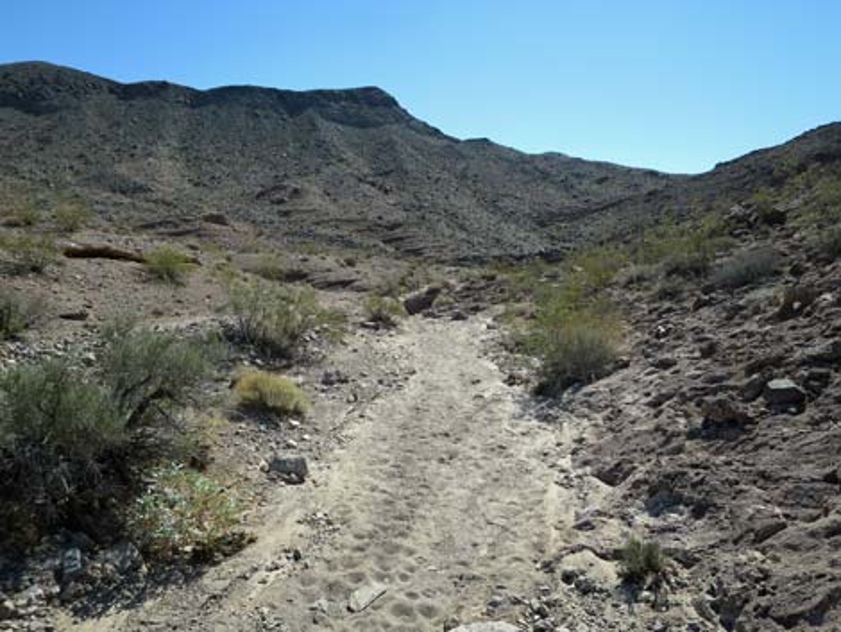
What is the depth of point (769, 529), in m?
4.789
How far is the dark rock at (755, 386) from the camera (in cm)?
703.5
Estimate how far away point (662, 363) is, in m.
9.383
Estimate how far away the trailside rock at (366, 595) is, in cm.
481.1
